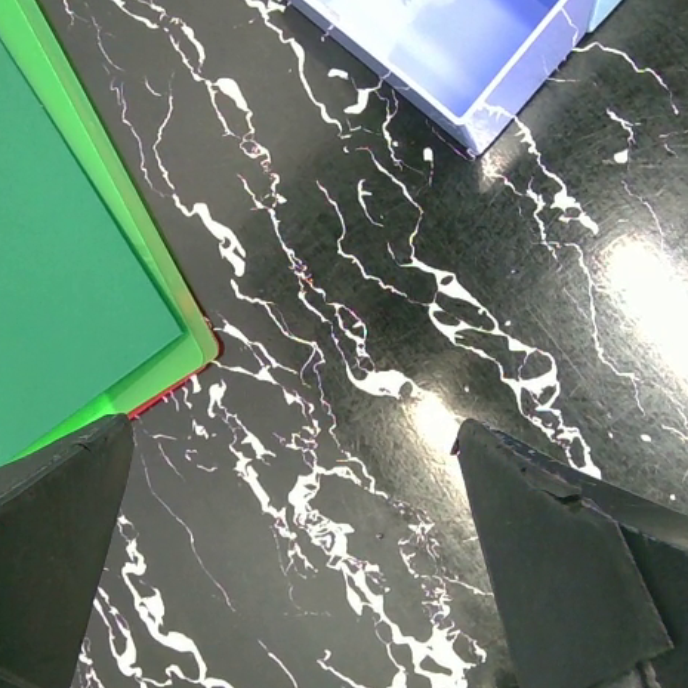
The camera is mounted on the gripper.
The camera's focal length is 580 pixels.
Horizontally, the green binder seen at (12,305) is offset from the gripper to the left.
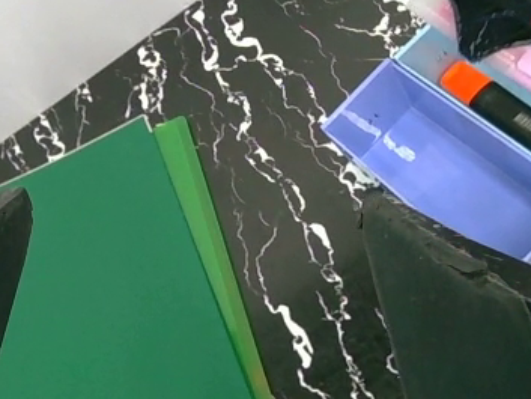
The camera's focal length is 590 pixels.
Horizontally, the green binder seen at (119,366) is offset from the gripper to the left.
